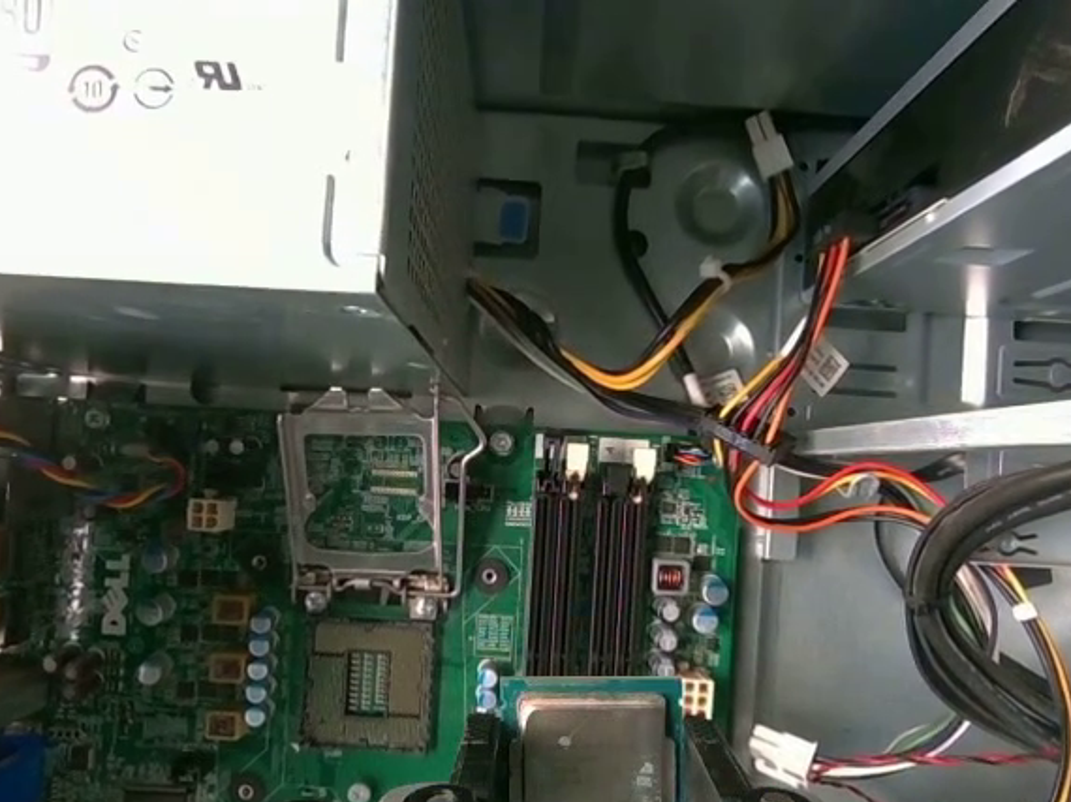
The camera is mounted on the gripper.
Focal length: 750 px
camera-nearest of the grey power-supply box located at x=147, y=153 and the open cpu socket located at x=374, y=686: grey power-supply box
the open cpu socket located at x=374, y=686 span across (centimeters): 3.9
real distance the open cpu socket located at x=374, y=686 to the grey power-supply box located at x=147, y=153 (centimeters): 18.1
